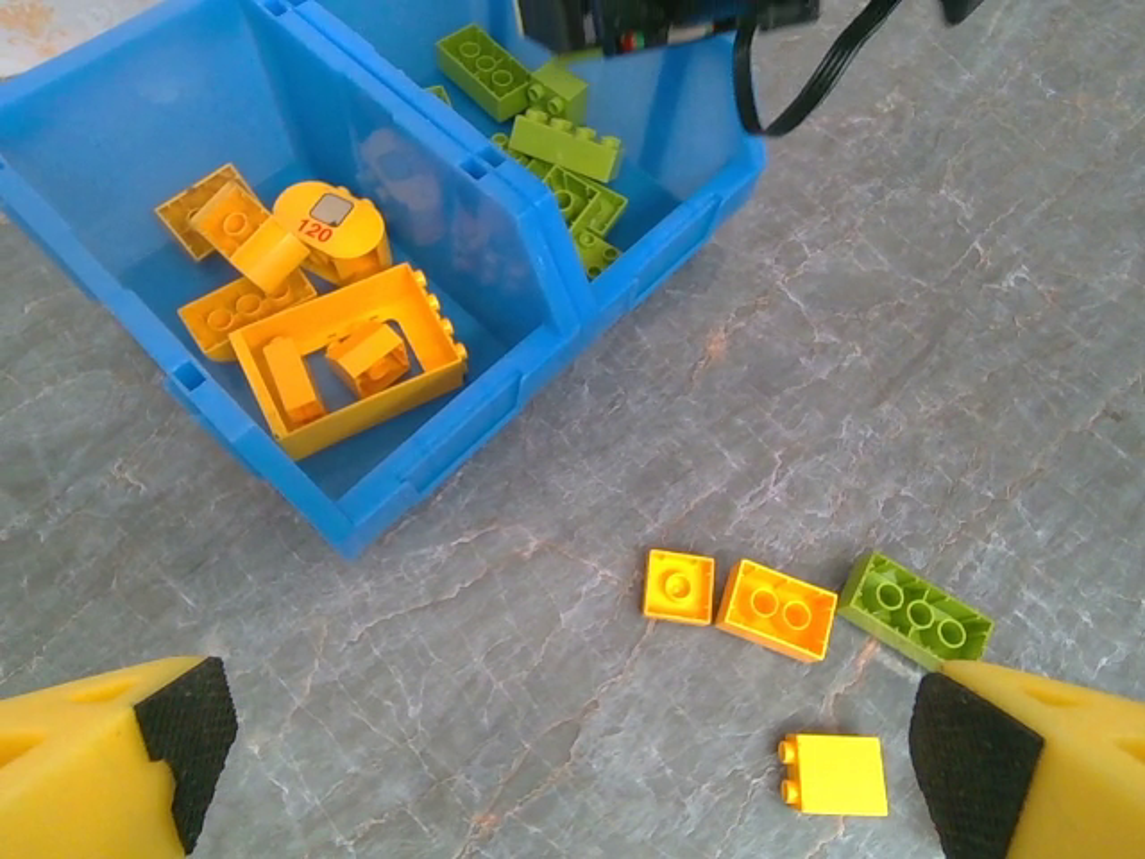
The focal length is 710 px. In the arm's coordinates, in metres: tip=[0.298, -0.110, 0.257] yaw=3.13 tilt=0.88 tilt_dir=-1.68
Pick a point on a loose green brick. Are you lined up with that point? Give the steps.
Loose green brick: at (916, 611)
Going straight down, the gripper lands at: (516, 731)
Gap right in the picture ≈ 0.192 m
Gap up in the picture ≈ 0.052 m
Picture right, in the arm's axes = (cos(yaw), sin(yaw)) = (cos(3.13), sin(3.13)) = (-1.000, 0.012)
Picture up, in the arm's axes = (-sin(yaw), cos(yaw)) = (-0.012, -1.000)
Move = gap right * picture right + gap up * picture up = 0.192 * (-1.000, 0.012) + 0.052 * (-0.012, -1.000) = (-0.193, -0.050) m
Target = tip + move = (0.298, -0.110) + (-0.193, -0.050) = (0.105, -0.160) m
Distance to move = sqrt((-0.193)^2 + (-0.050)^2) = 0.199 m
Lined up (within 0.02 m)? 0.199 >= 0.02, so no
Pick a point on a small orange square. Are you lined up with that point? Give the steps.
Small orange square: at (678, 584)
Going straight down, the gripper lands at: (516, 731)
Gap right in the picture ≈ 0.077 m
Gap up in the picture ≈ 0.066 m
Picture right, in the arm's axes = (cos(yaw), sin(yaw)) = (cos(3.13), sin(3.13)) = (-1.000, 0.012)
Picture up, in the arm's axes = (-sin(yaw), cos(yaw)) = (-0.012, -1.000)
Move = gap right * picture right + gap up * picture up = 0.077 * (-1.000, 0.012) + 0.066 * (-0.012, -1.000) = (-0.078, -0.065) m
Target = tip + move = (0.298, -0.110) + (-0.078, -0.065) = (0.220, -0.175) m
Distance to move = sqrt((-0.078)^2 + (-0.065)^2) = 0.102 m
Lined up (within 0.02 m)? 0.102 >= 0.02, so no
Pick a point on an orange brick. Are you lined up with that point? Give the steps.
Orange brick: at (836, 775)
Going straight down, the gripper lands at: (516, 731)
Gap right in the picture ≈ 0.141 m
Gap up in the picture ≈ -0.019 m
Picture right, in the arm's axes = (cos(yaw), sin(yaw)) = (cos(3.13), sin(3.13)) = (-1.000, 0.012)
Picture up, in the arm's axes = (-sin(yaw), cos(yaw)) = (-0.012, -1.000)
Move = gap right * picture right + gap up * picture up = 0.141 * (-1.000, 0.012) + (-0.019) * (-0.012, -1.000) = (-0.141, 0.021) m
Target = tip + move = (0.298, -0.110) + (-0.141, 0.021) = (0.157, -0.089) m
Distance to move = sqrt((-0.141)^2 + 0.021^2) = 0.143 m
Lined up (within 0.02 m)? 0.143 >= 0.02, so no
